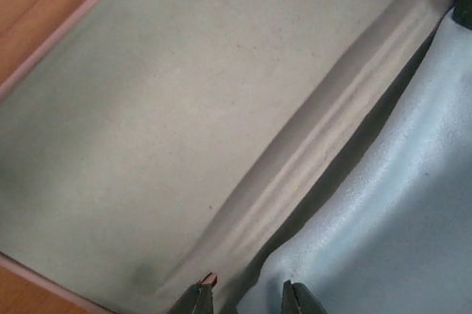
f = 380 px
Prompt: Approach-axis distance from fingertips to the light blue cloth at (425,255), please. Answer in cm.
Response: 1.3

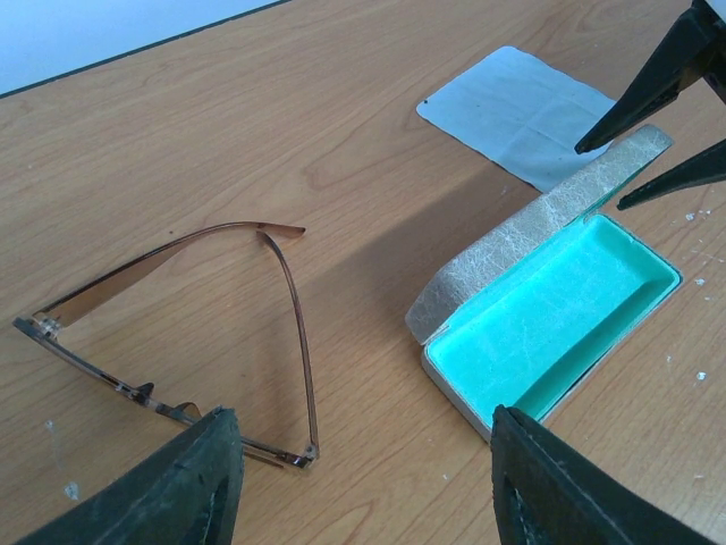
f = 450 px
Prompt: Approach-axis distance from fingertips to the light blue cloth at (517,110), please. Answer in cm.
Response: 31.1

